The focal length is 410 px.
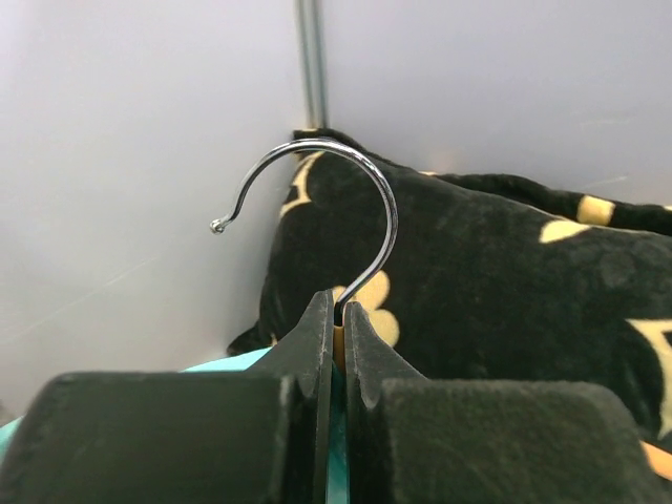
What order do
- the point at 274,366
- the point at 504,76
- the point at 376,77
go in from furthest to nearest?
the point at 376,77 > the point at 504,76 > the point at 274,366

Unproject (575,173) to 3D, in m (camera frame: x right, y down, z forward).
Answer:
(0.300, -0.106, 0.522)

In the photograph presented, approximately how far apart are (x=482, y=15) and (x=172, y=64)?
38.7cm

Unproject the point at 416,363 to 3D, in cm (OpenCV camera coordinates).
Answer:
(8.2, 11.9, 45.3)

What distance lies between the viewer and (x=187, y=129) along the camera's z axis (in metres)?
0.55

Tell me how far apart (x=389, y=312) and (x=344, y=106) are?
0.39m

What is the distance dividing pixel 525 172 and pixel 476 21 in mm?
205

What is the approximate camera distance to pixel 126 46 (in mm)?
455

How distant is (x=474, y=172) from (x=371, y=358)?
570 mm

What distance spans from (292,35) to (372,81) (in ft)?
0.47

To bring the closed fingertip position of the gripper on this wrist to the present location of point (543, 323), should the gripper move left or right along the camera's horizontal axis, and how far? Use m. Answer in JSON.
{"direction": "right", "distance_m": 0.190}

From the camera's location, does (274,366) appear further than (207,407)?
Yes

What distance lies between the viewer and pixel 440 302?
0.44m

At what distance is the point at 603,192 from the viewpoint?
0.51 metres

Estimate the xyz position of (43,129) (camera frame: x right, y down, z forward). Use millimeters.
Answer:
(-309, -131, 419)

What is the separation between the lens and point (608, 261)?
393mm

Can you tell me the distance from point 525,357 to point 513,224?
0.15 meters

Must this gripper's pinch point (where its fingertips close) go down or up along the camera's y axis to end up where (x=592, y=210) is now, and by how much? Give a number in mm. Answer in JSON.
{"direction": "up", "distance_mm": 70}

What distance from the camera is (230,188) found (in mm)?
636

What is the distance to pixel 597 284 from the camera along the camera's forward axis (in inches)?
15.03

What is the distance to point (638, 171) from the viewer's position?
1.573 feet

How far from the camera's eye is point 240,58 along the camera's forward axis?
0.57 meters

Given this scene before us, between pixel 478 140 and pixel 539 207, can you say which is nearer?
pixel 539 207

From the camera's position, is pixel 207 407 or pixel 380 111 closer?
pixel 207 407

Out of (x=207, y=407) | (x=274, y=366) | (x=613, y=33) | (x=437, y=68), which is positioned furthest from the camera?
(x=437, y=68)

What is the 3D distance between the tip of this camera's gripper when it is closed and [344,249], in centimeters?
37.1

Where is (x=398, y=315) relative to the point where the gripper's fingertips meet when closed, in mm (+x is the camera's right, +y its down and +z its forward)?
(64, 49, 314)
